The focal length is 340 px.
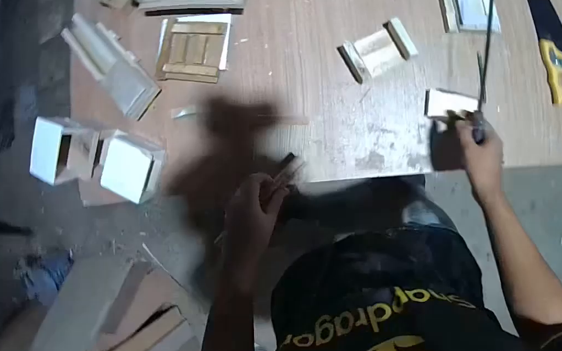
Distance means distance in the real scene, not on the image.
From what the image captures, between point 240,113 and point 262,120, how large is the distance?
47 mm

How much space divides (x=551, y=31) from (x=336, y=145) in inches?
21.68

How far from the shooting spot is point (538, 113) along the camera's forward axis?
0.542 m

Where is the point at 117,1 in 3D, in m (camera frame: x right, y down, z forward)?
(-0.392, -0.409, 0.653)

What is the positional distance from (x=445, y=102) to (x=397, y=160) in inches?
5.76

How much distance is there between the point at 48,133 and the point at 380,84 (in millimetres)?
634

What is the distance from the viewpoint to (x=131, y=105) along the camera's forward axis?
613mm

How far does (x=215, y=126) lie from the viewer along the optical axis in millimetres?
658

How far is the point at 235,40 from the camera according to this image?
629mm

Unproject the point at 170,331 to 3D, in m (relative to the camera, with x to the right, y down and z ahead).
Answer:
(-0.547, 0.734, 1.442)

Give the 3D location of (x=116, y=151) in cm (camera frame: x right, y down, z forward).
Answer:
(-32.5, -5.0, 60.9)

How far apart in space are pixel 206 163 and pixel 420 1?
0.535m

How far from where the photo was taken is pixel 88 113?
2.329ft

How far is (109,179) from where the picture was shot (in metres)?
0.626

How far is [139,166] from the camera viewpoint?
0.604 m

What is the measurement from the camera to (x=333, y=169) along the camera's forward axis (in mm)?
630

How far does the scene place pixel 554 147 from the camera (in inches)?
21.24
